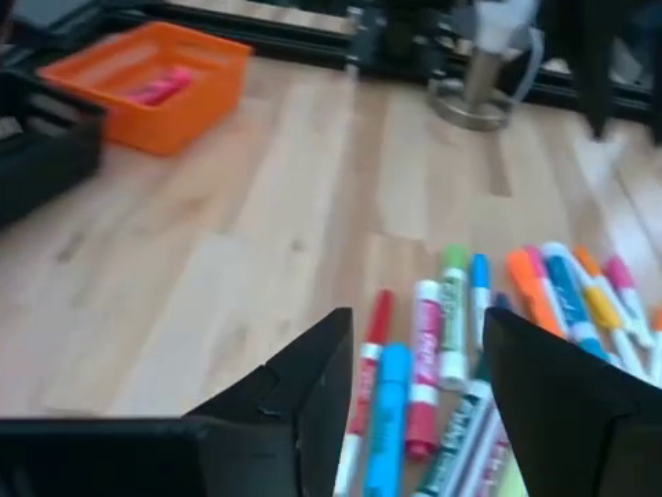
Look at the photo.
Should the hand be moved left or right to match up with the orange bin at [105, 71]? left
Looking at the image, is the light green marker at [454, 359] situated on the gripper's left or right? right
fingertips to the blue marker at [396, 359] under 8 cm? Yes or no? No
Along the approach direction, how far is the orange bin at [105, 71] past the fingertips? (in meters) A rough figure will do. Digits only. 0.35
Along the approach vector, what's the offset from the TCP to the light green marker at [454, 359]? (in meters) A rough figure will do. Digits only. 0.14
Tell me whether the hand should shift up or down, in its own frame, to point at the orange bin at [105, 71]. up
